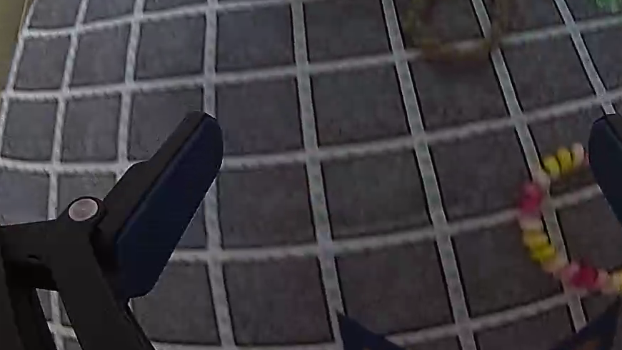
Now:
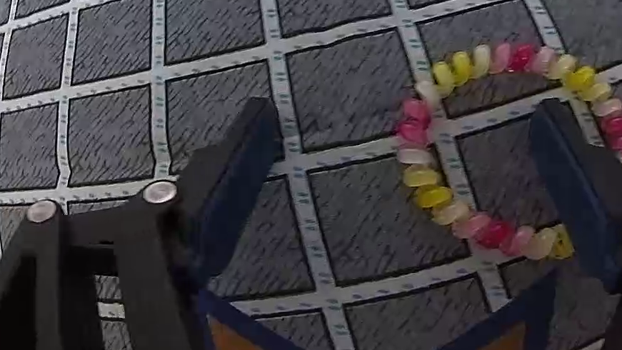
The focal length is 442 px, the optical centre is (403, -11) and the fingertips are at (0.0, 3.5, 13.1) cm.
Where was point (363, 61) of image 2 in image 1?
[490, 152]
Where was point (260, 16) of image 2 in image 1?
[404, 111]
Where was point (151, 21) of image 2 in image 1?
[298, 105]
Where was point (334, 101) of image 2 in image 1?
[470, 183]
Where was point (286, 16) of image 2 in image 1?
[426, 113]
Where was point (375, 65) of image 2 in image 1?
[499, 155]
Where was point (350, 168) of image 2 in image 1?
[483, 232]
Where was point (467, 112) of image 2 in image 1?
[563, 191]
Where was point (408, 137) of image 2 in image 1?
[525, 209]
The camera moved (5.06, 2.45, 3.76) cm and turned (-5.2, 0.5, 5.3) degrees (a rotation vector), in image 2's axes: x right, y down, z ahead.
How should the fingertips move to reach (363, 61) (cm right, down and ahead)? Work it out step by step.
Match in image 1: (490, 152)
Lens distortion: small
Without the rotation = (490, 152) rotated by (5.2, -0.5, -5.3) degrees = (496, 99)
Shift in x = 496 − 363 = 133 px
Pixels from centre = 496 − 403 = 93 px
Depth = (focal length × move right − pixels from centre × move ahead) / shift = (442 × 5.06 − 93 × 3.76) / 133 = (2236.52 − 349.68) / 133 = 1886.84 / 133 = 14.2 cm
Right of the camera = (x − centre x) × depth / focal length = (363 − 403) × 14.2 / 442 = -1.3 cm
Down from the camera = (y − centre y) × depth / focal length = (61 − (-11)) × 14.2 / 442 = 2.3 cm
From the fingertips = (right, down, depth) − fingertips = (-1.3, 2.3, 14.2) − (0.0, 3.5, 13.1) = (-1.3, -1.2, 1.1) cm
Would closing now pinch that exact spot? maybe
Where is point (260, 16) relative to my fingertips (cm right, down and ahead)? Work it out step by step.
Match in image 1: (404, 111)
Lens distortion: small
Without the rotation = (404, 111) rotated by (5.2, -0.5, -5.3) degrees = (409, 68)
Shift in x = 409 − 260 = 149 px
Pixels from centre = 409 − 403 = 6 px
Depth = (focal length × move right − pixels from centre × move ahead) / shift = (442 × 5.06 − 6 × 3.76) / 149 = (2236.52 − 22.56) / 149 = 2213.96 / 149 = 14.9 cm
Right of the camera ≈ -5.0 cm
Down from the camera ≈ 0.9 cm
From the fingertips = (right, down, depth) − fingertips = (-5.0, 0.9, 14.9) − (0.0, 3.5, 13.1) = (-5.0, -2.6, 1.8) cm
Would closing now pinch that exact spot? no
